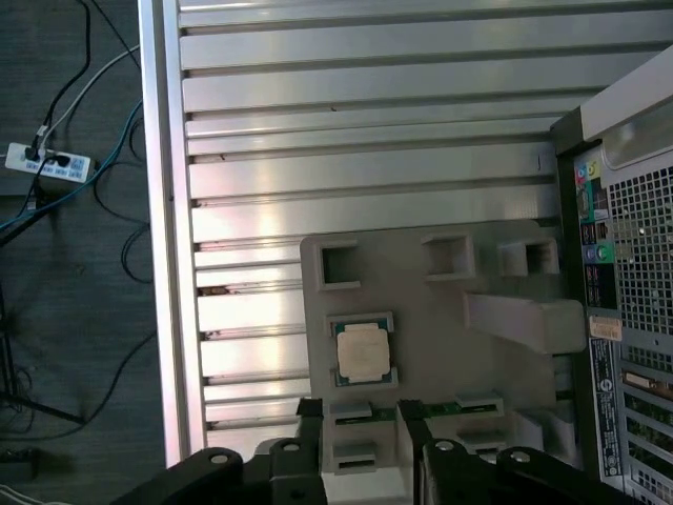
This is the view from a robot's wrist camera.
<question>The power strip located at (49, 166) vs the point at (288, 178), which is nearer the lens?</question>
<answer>Going with the point at (288, 178).</answer>
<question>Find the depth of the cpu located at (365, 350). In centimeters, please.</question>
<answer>About 35.1 cm from the camera.</answer>
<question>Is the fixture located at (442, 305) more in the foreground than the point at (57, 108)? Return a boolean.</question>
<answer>True</answer>
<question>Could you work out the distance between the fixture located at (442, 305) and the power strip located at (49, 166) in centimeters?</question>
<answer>~124.0 cm</answer>
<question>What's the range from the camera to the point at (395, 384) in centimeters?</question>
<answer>Roughly 35.2 cm.</answer>
